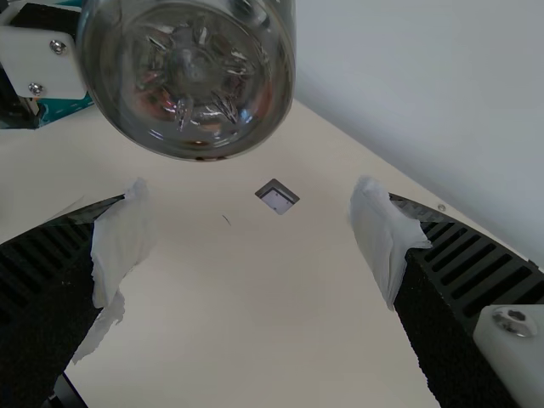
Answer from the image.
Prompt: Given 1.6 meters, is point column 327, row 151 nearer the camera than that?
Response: Yes.

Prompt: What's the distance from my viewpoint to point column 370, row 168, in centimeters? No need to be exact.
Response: 64 centimeters.

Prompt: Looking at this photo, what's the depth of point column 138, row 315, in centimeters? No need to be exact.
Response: 44 centimeters.

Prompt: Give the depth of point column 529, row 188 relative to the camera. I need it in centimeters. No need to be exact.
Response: 54 centimeters.

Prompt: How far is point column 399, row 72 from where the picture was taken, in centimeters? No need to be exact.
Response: 59 centimeters.

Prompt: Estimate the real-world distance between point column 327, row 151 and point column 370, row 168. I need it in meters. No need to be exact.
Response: 0.09 meters.

